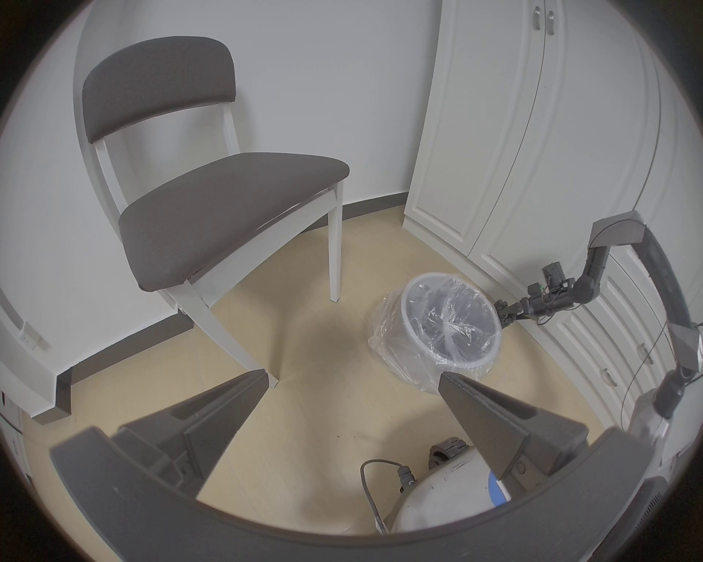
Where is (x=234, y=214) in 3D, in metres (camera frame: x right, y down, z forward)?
(-0.133, -0.076, 0.187)

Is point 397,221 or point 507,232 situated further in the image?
point 397,221

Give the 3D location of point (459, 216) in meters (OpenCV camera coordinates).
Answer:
(0.448, -0.269, 0.695)

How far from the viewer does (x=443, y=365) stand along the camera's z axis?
0.284m

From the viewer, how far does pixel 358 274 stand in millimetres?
748

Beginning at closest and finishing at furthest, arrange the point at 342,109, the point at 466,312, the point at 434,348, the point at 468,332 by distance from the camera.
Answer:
the point at 434,348 < the point at 468,332 < the point at 466,312 < the point at 342,109

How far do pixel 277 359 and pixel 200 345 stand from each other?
276mm

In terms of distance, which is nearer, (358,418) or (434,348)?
(434,348)

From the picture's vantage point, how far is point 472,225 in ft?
2.158

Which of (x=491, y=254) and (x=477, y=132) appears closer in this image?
(x=477, y=132)

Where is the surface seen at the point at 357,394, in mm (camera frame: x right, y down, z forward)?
(18, 298, 455)

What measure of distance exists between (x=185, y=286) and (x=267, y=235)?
123 mm

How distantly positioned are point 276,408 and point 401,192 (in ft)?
4.126

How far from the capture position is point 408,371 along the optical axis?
323mm

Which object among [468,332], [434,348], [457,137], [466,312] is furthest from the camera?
[457,137]

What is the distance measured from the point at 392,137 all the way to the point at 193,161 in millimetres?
889

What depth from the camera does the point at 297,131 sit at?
580mm

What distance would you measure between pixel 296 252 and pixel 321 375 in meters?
0.534

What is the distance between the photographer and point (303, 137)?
609 mm

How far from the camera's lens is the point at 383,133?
772 mm

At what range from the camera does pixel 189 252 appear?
14.4cm

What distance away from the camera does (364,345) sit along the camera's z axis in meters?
0.551

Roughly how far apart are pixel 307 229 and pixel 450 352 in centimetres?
82.8
